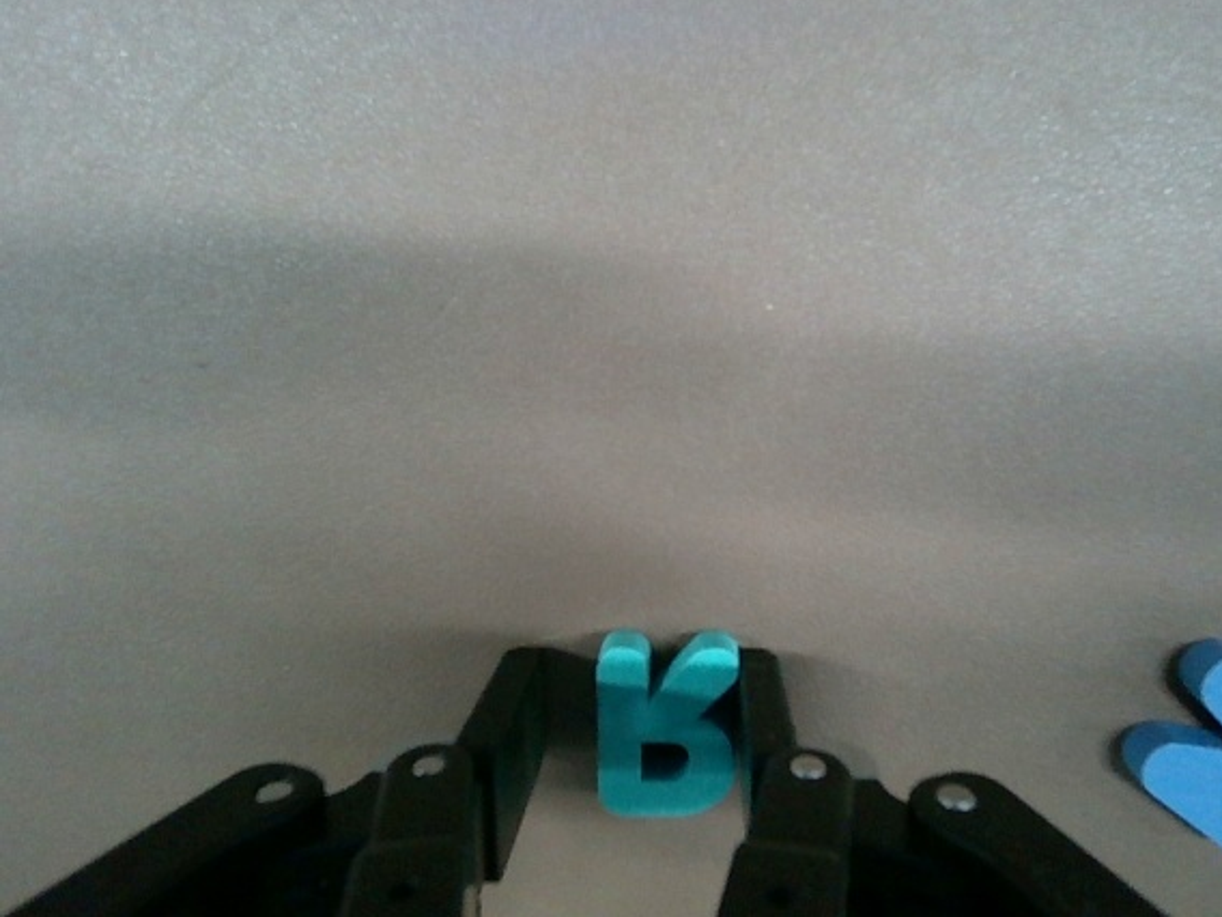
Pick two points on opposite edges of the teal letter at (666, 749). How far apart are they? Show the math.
Physical span ≈ 2.7 cm
Edges: (666, 666), (666, 816)
Span in the image = 816 − 666 = 150 px
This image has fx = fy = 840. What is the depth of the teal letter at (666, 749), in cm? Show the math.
Distance from the camera = focal length × physical span ÷ span in the image = 840 × 2.7 ÷ 150 = 15.1 cm
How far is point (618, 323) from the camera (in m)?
0.141
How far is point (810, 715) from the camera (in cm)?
15.5
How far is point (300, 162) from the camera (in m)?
0.135
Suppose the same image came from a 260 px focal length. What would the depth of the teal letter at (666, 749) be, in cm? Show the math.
Distance from the camera = focal length × physical span ÷ span in the image = 260 × 2.7 ÷ 150 = 4.7 cm
